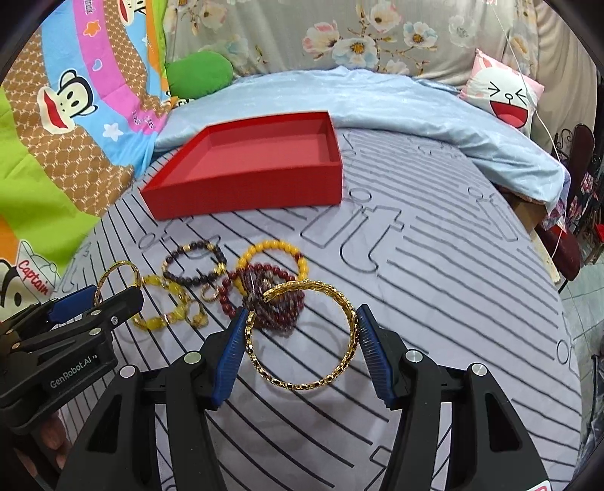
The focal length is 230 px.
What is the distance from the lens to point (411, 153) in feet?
1.11

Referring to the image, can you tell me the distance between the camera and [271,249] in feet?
0.71

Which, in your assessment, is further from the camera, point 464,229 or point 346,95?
point 346,95

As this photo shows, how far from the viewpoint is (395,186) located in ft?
0.89

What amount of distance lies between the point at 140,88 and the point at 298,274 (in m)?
0.79

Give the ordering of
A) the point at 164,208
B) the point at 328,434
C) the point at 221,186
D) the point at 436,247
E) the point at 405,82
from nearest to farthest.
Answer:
the point at 328,434
the point at 436,247
the point at 221,186
the point at 164,208
the point at 405,82

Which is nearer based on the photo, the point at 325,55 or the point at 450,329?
the point at 450,329

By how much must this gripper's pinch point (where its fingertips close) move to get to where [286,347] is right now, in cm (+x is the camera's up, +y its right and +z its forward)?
(-2.9, -1.3, 2.6)

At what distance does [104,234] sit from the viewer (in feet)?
0.87

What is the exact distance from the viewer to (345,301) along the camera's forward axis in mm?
124

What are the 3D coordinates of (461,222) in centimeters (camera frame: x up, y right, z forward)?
(3.6, 17.9, 21.9)

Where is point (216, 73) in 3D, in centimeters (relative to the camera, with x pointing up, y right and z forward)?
(84.6, -40.3, 79.4)

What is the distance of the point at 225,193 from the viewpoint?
0.785 feet

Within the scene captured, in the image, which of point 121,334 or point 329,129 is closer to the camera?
point 121,334

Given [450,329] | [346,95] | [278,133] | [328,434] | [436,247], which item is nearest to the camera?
[328,434]

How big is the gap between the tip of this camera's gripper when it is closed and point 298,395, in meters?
0.06

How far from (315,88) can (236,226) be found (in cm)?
63.8

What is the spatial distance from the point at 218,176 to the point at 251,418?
21.9 centimetres

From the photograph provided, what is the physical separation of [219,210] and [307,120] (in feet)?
0.84

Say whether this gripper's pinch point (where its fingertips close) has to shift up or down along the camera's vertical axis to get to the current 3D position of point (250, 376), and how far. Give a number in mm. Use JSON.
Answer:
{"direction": "down", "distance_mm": 47}

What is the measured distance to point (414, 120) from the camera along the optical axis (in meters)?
0.39

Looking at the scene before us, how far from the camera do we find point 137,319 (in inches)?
6.72

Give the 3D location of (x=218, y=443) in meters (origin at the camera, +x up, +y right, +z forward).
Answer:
(-0.122, -0.055, 0.107)

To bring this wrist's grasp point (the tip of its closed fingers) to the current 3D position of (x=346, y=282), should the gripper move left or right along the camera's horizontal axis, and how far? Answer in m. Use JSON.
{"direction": "right", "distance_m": 0.034}

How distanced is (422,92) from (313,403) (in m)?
1.03

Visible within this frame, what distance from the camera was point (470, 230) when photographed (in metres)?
0.21

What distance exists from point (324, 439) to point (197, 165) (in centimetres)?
41.5
